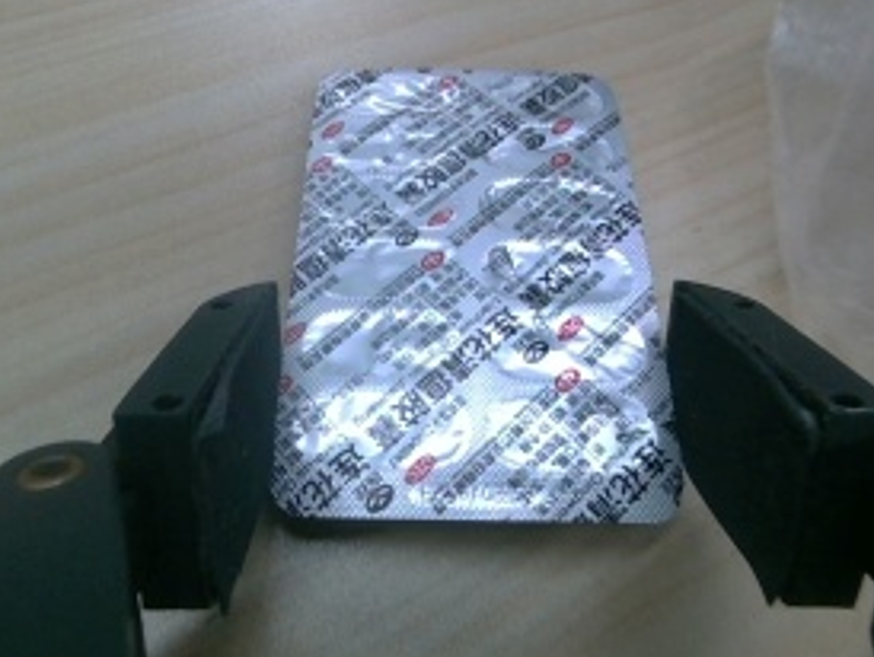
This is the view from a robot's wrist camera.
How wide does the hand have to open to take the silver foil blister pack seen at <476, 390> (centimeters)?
About 5.1 centimeters across.
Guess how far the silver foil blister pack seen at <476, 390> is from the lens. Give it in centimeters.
Maybe 9.2 centimeters.
